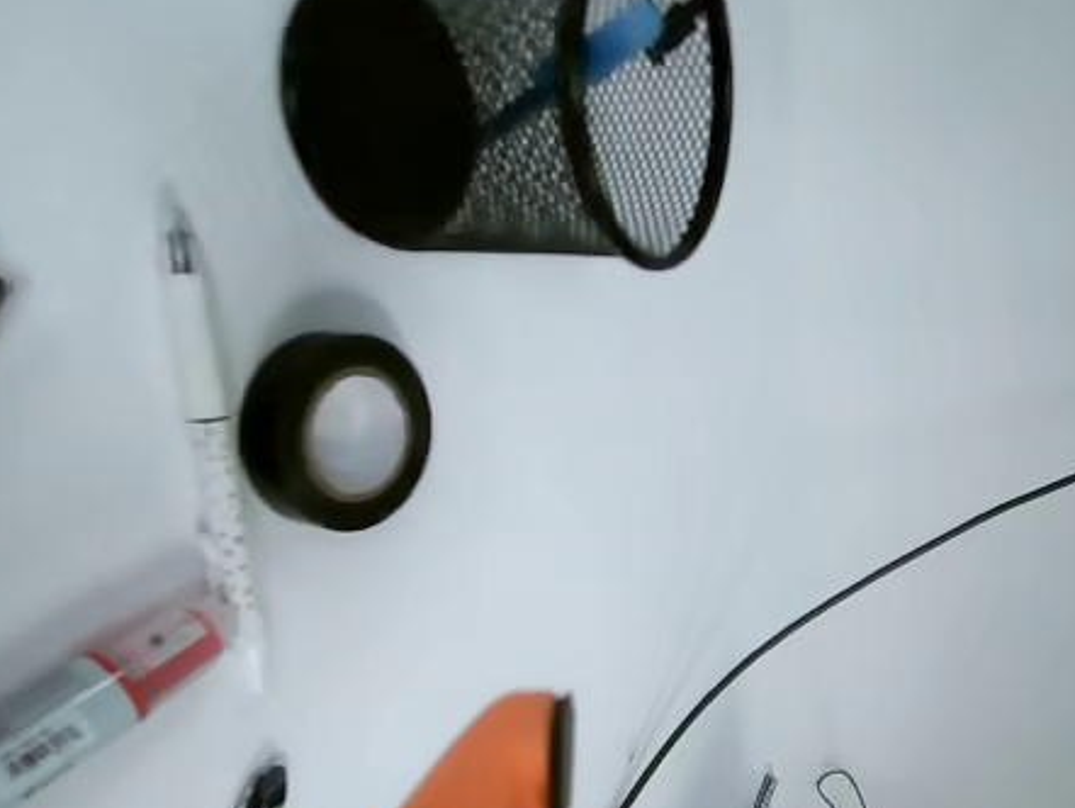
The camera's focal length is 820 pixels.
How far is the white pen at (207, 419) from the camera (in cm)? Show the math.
Physical size ~ 12.5 cm
Edge pixels: (176, 207), (241, 650)
Size in the image = sqrt((241 - 176)**2 + (650 - 207)**2) = 448 px
Distance = focal length * physical size / size in the image = 820 * 12.5 / 448 = 22.9 cm
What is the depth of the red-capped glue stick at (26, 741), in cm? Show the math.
Physical size ~ 2.2 cm
Edge pixels: (1, 703), (53, 780)
Size in the image = sqrt((53 - 1)**2 + (780 - 703)**2) = 93 px
Distance = focal length * physical size / size in the image = 820 * 2.2 / 93 = 19.4 cm
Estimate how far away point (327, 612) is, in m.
0.284
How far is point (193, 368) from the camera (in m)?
0.219
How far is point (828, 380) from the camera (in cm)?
65.9
